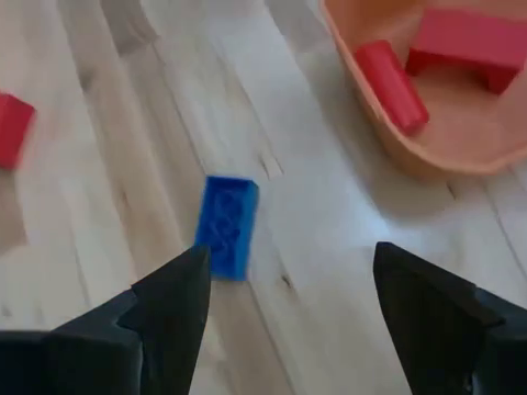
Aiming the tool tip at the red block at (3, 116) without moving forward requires 8.9 in to the left and 0.7 in up.
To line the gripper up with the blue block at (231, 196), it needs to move 1.1 in to the left.
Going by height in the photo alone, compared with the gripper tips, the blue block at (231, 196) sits higher.
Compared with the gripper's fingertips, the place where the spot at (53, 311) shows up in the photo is lower.
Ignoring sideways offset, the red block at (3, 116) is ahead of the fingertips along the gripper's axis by 8.2 in.
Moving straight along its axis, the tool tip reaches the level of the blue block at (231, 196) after 4.9 in.
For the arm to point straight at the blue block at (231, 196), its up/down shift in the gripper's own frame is 1.0 in down.
